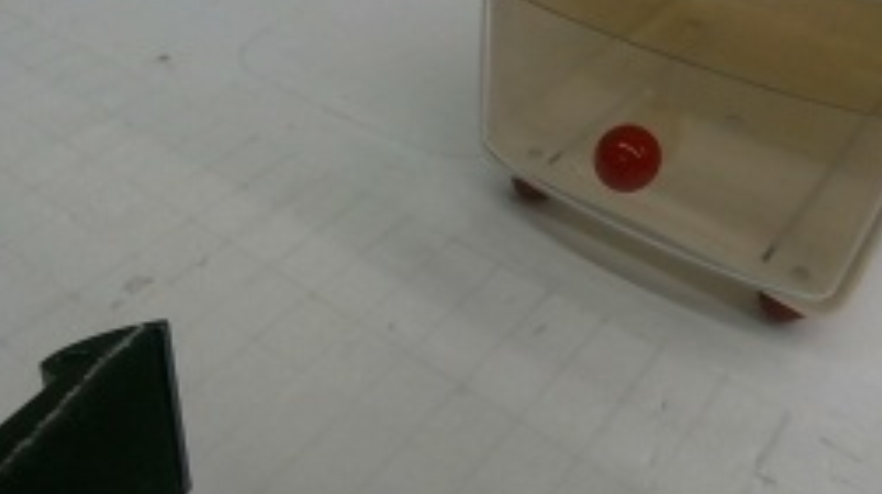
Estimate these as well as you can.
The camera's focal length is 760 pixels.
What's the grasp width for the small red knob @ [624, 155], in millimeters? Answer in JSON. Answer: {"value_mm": 16}
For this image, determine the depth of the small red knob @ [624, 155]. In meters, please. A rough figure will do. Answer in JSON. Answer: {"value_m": 0.19}
